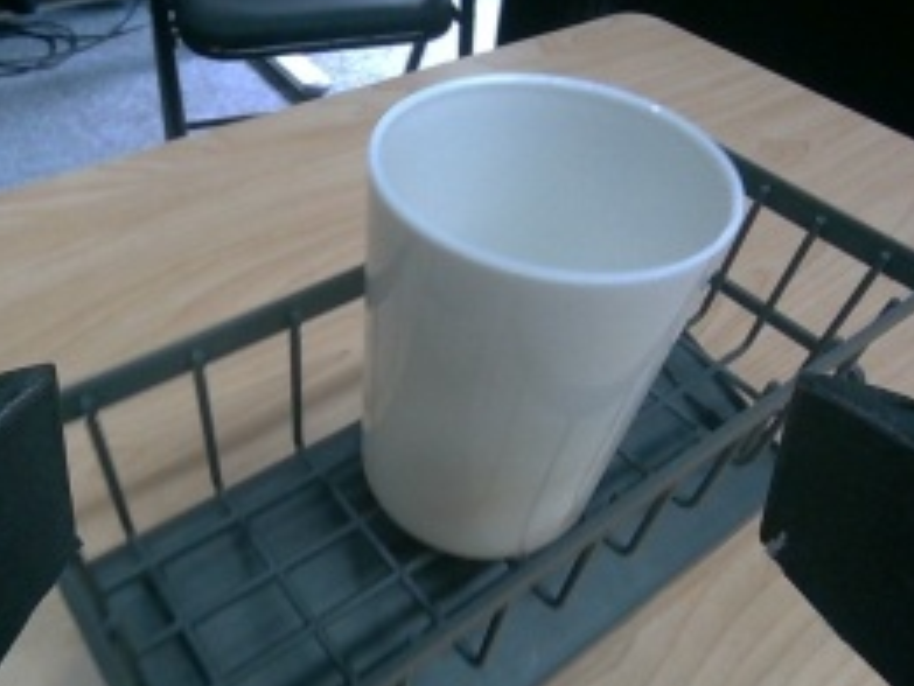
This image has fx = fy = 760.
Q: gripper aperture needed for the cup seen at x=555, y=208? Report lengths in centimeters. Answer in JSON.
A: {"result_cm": 6.7}
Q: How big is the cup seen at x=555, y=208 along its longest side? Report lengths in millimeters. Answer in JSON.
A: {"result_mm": 113}
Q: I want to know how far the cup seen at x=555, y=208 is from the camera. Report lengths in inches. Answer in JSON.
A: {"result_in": 7.4}
